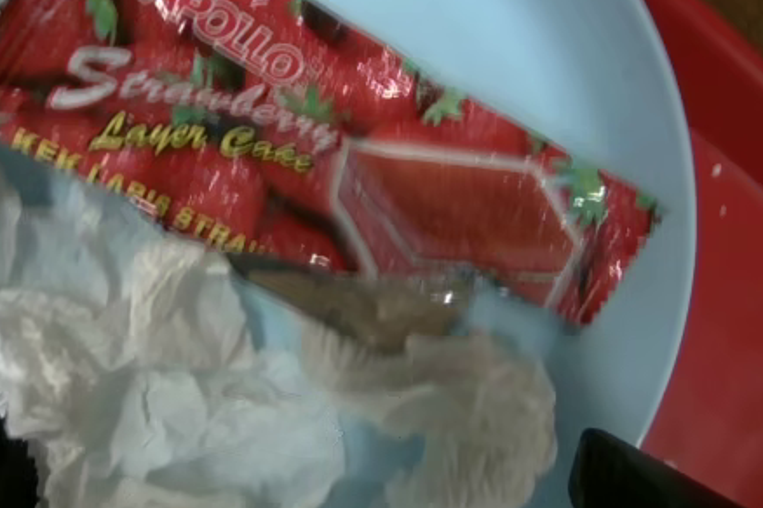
Question: Toward which side edge of the image should the red tray at column 756, row 425 be moved to line up with the gripper?
Options: left | right
Answer: left

Question: Which way should the gripper move sideways to get away from the light-blue bowl at column 519, row 18, left or right?
Options: right | left
Answer: left

Question: On the screen, to get to the light-blue bowl at column 519, row 18, which vertical direction does the red tray at column 756, row 425 need to take?
Options: down | up
Answer: up

Question: Is 8.2 cm forward too far, in the sense that the gripper's fingertips would go past the red tray at column 756, row 425?
Options: Yes | No
Answer: Yes

